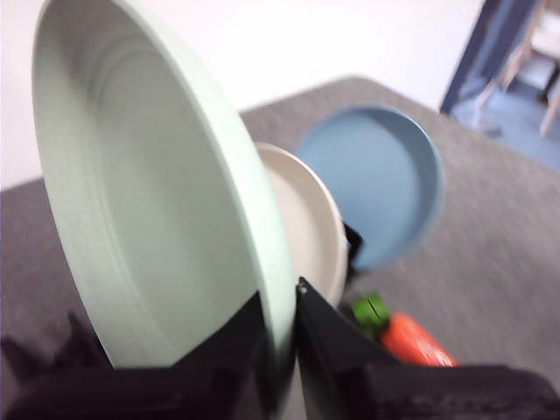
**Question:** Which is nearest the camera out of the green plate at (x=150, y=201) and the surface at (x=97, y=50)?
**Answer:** surface at (x=97, y=50)

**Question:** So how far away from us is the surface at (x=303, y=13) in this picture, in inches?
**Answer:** 29.1

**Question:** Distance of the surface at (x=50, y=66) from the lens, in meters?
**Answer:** 0.191

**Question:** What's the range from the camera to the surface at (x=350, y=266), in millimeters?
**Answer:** 471

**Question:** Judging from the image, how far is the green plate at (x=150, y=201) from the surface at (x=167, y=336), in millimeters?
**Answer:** 79

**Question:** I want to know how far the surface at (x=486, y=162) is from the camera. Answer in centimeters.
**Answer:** 75.7

